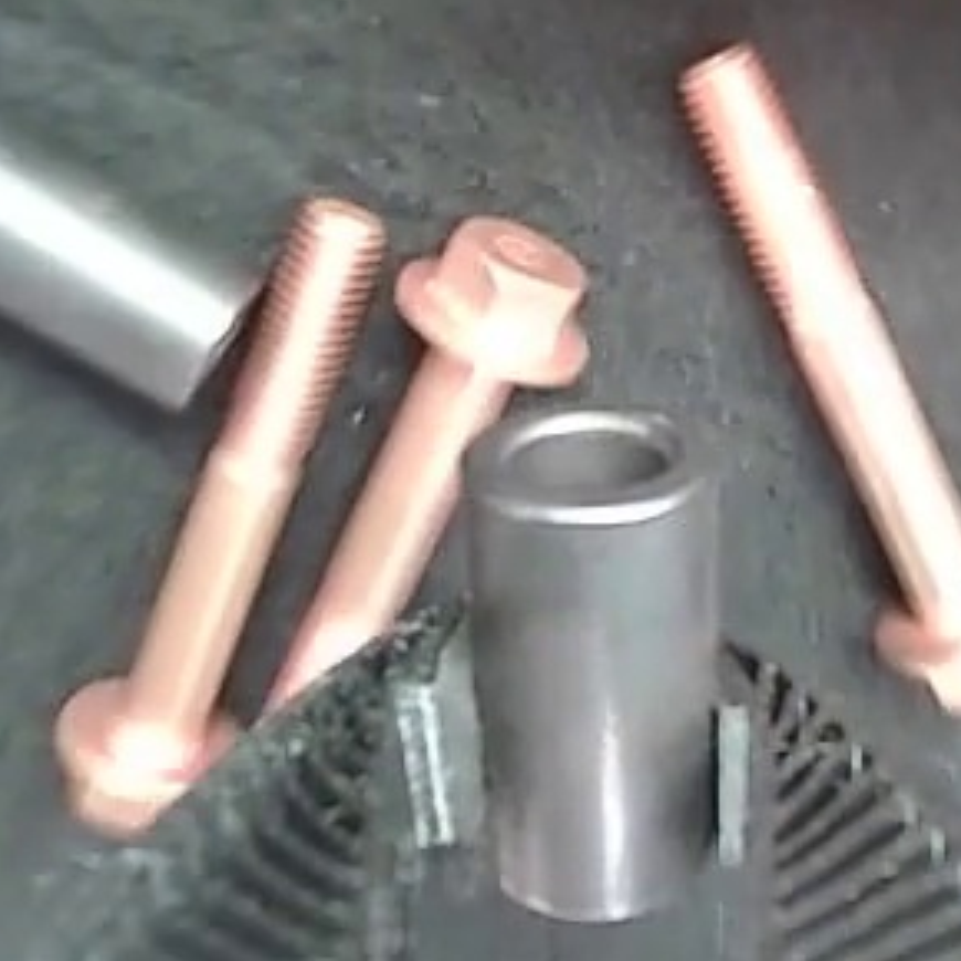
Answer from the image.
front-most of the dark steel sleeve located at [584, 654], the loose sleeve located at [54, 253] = The dark steel sleeve
